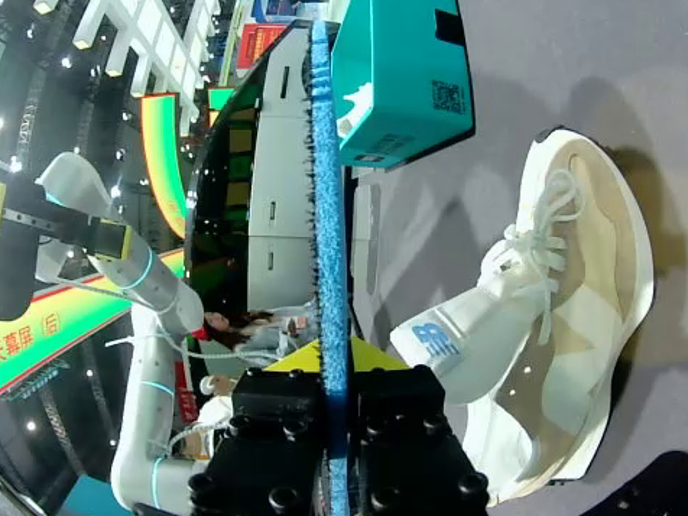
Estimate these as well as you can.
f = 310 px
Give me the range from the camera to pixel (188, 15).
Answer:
I'd say 207.6 in.
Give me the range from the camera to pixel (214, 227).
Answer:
I'd say 98.4 in.
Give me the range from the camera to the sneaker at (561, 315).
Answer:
I'd say 5.6 in.
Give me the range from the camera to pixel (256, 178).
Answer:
I'd say 96.9 in.
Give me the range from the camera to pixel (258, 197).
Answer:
I'd say 97.8 in.
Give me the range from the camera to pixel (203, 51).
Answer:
I'd say 223.3 in.
